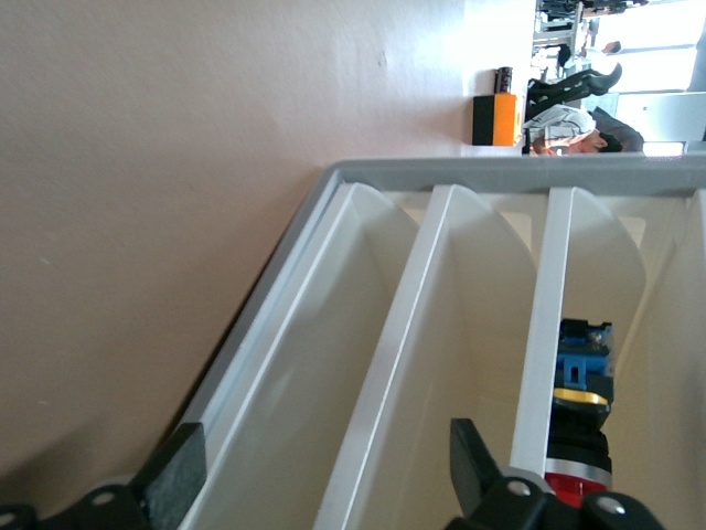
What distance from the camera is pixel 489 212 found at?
0.862 ft

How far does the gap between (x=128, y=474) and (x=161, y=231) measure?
105 millimetres

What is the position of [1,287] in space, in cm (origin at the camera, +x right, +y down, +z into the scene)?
(-11.1, 0.6, 13.3)

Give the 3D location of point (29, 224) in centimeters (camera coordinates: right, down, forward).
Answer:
(-10.6, -1.5, 13.7)

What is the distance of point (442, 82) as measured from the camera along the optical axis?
51.2cm

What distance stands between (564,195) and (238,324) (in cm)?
18.9

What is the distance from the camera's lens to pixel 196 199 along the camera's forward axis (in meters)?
0.199

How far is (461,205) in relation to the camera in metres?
0.262

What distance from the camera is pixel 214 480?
19.3 cm

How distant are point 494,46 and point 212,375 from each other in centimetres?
77.4

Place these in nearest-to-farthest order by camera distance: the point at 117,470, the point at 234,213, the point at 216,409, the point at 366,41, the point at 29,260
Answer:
the point at 29,260
the point at 117,470
the point at 216,409
the point at 234,213
the point at 366,41

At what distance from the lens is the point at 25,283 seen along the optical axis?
0.454 ft

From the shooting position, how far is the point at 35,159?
0.137 metres

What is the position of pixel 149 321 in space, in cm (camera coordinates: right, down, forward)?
(-8.9, 2.2, 18.3)

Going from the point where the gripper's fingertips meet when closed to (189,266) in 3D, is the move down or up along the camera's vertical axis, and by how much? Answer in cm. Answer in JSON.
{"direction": "up", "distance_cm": 6.4}

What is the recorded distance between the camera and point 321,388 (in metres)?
0.262

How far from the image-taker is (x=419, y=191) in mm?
274

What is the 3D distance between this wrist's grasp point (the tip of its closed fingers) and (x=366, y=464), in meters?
0.026

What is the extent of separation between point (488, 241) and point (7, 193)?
9.39 inches

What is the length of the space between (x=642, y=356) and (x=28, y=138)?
0.931 feet

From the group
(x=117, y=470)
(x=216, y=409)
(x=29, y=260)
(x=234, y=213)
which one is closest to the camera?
(x=29, y=260)

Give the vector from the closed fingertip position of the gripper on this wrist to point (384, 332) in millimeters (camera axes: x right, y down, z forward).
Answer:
(24, -31, 45)

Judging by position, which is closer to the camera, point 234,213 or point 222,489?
point 222,489

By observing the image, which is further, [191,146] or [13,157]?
[191,146]

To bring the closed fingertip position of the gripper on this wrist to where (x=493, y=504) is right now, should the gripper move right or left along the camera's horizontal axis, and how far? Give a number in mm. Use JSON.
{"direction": "right", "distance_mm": 42}

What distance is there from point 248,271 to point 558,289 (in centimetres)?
15.9
